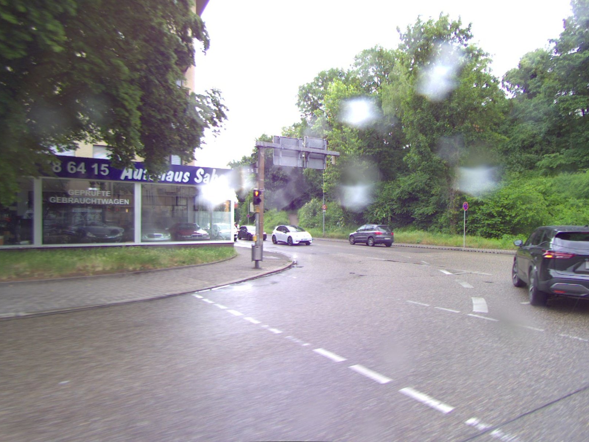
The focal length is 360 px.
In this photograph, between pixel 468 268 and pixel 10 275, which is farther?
pixel 468 268

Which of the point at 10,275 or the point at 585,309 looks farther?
the point at 10,275

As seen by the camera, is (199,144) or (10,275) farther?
(199,144)

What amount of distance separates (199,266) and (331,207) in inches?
1522

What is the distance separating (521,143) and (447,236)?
18.1m

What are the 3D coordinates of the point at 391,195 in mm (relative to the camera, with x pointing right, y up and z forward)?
(9842, 2539, 36752)

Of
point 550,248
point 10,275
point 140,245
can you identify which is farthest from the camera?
point 140,245

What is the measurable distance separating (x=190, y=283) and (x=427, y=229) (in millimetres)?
27367

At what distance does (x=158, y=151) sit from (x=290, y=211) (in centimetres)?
5645

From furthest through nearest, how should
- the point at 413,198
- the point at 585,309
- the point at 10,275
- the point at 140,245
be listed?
the point at 413,198 → the point at 140,245 → the point at 10,275 → the point at 585,309

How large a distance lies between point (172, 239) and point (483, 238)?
70.4 ft

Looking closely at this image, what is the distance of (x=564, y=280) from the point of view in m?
6.39

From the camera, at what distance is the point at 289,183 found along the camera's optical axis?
67.4 m

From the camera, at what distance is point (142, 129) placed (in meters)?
12.1

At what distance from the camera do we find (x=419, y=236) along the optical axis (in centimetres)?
3063

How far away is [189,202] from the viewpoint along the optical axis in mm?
26837

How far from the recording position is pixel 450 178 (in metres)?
30.5

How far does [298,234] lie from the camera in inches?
1100

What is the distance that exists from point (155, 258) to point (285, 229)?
17162 mm

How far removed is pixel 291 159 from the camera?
2405 centimetres

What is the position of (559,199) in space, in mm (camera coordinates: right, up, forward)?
(20605, 1645, 28234)

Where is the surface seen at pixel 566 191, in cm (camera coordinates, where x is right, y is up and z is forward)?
(2122, 219, 2834)

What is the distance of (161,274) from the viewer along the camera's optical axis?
34.0ft
